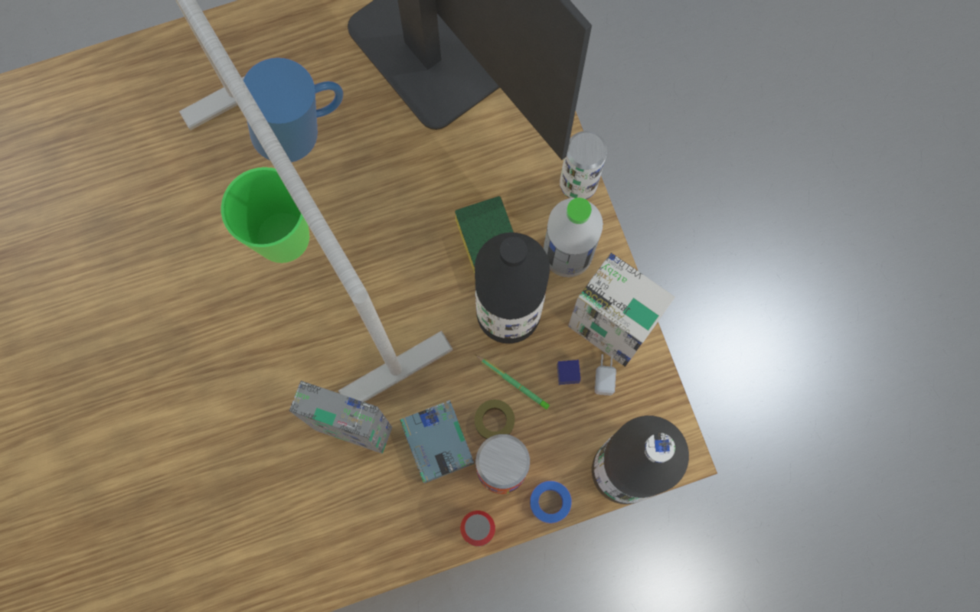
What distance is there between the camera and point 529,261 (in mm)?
1222

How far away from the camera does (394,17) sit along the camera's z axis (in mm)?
1585

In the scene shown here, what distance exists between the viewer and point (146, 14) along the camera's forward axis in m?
2.445

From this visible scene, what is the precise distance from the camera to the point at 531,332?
1473mm

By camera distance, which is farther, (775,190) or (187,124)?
(775,190)

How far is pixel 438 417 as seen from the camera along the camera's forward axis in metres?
1.436

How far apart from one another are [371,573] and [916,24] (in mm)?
1798

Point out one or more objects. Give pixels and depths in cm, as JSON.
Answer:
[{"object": "bottle", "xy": [572, 236], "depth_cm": 135.8}, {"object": "box", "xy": [341, 417], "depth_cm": 126.2}]

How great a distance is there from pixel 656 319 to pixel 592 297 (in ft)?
0.268

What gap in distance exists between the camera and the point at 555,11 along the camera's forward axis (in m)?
1.085

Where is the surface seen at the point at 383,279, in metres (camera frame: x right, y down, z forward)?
(-0.147, -0.036, 1.506)

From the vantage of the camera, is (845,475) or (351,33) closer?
(351,33)

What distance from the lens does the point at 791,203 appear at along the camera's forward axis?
2.346 metres

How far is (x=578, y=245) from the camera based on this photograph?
4.493 ft

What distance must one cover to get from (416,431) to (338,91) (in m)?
0.450

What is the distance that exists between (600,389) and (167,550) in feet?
1.982

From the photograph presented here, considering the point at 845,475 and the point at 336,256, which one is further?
the point at 845,475

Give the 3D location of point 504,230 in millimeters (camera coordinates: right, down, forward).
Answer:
(19, -102, 1480)
